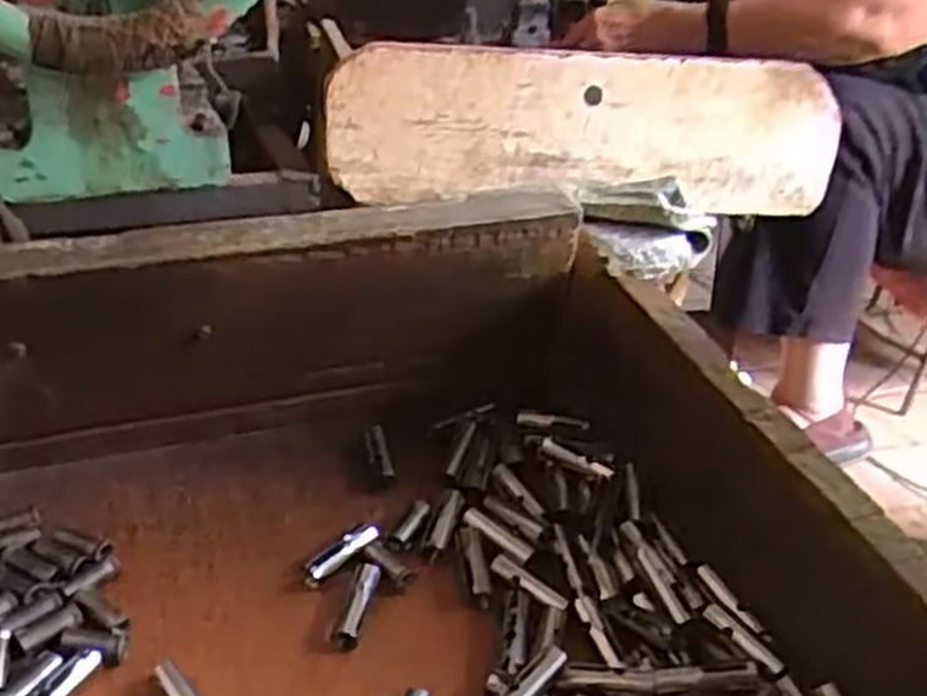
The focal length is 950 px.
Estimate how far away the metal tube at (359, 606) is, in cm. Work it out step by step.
Endpoints: (371, 563), (339, 650)
Real span ≈ 3.7 cm
Apparent span = √((371 - 339)² + (650 - 563)²) = 93 px
Distance = focal length × real span / apparent span = 950 × 3.7 / 93 = 37.8 cm
